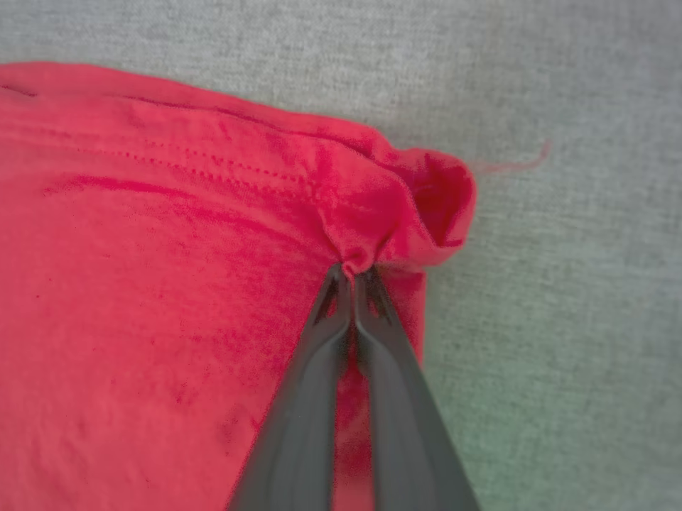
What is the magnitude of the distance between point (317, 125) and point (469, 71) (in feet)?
0.148

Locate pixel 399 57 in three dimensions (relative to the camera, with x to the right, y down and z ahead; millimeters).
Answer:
(17, -57, 98)

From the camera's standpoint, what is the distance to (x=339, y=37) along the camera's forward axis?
10.0cm

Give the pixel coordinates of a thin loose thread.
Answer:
(515, 165)

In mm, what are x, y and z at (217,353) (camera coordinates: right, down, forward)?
(-40, 32, 113)

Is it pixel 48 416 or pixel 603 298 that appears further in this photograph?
pixel 48 416

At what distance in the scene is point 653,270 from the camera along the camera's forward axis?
0.303 feet

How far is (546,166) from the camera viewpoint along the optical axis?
0.305 ft

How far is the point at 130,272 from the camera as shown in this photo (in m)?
0.116

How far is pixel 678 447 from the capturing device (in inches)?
3.84

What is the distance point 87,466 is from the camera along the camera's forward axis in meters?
0.120

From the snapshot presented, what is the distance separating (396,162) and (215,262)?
2.54 inches

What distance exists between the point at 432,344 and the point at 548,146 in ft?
0.211

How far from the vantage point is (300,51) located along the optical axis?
103mm

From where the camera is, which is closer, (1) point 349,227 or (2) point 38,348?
(1) point 349,227

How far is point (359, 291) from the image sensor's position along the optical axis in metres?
0.093

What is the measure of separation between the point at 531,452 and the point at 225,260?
0.365 feet
